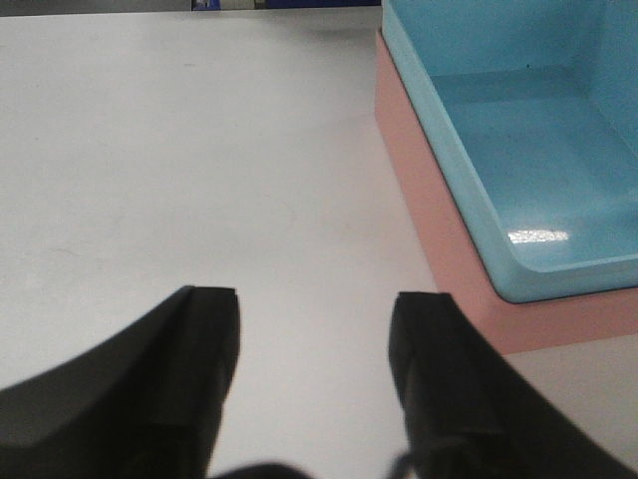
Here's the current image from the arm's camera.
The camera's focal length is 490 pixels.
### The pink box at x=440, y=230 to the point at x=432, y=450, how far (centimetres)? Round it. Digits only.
31

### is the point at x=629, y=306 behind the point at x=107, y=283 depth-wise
No

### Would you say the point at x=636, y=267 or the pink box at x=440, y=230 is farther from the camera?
pink box at x=440, y=230

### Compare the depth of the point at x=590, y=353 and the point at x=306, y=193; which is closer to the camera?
point at x=590, y=353

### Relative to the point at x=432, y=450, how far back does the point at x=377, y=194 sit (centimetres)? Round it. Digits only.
41

